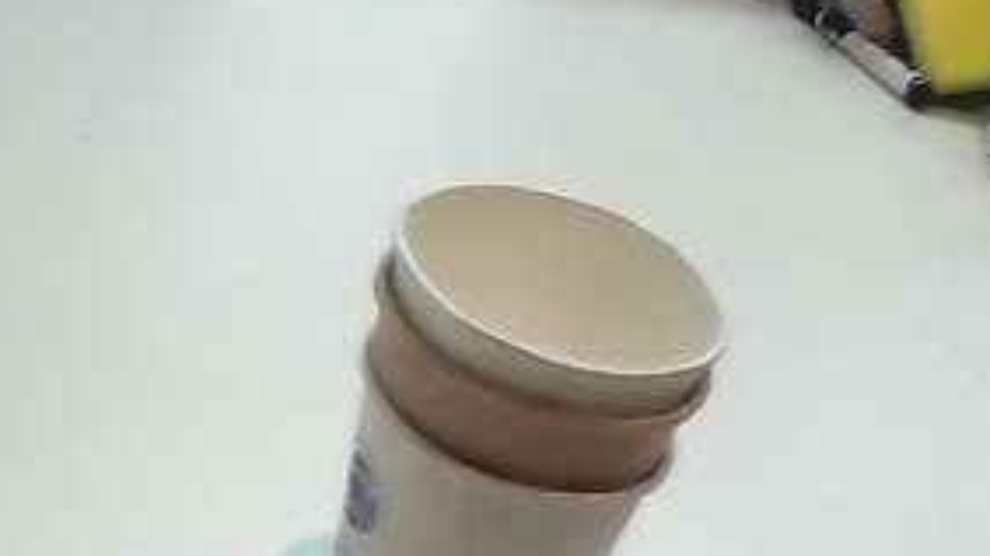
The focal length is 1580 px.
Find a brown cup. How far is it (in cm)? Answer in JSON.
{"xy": [519, 438], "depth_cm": 31.4}
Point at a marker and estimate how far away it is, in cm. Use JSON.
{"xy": [813, 12], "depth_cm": 100.8}
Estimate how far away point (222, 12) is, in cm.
73.5
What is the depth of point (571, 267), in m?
0.355
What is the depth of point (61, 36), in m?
0.660
